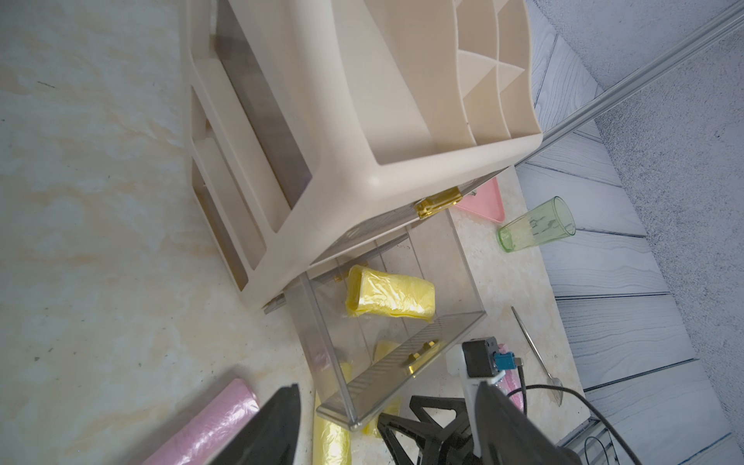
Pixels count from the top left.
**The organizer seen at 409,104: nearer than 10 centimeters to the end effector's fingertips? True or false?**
False

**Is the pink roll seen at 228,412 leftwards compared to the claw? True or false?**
True

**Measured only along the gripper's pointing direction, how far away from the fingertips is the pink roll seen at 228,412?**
7.8 centimeters

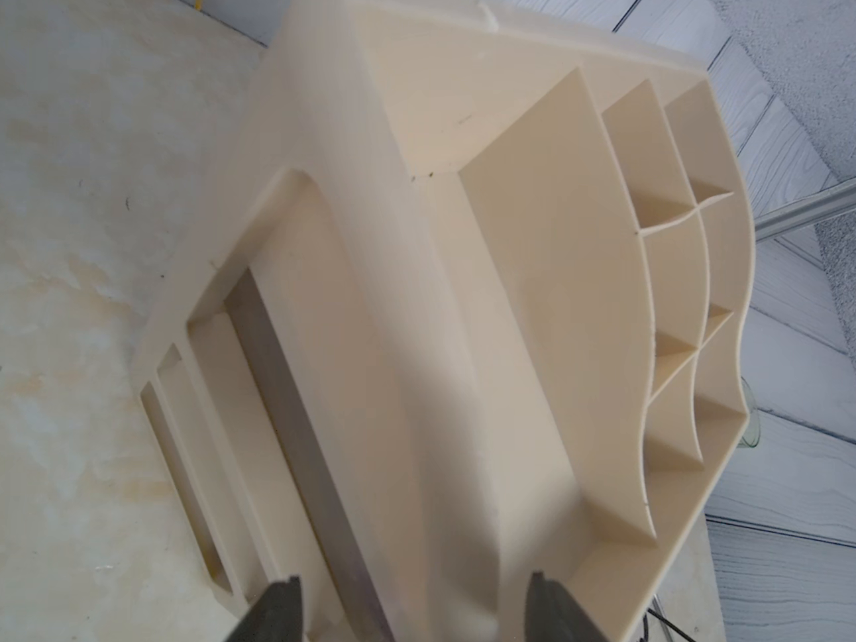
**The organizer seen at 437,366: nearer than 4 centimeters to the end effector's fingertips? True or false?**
False

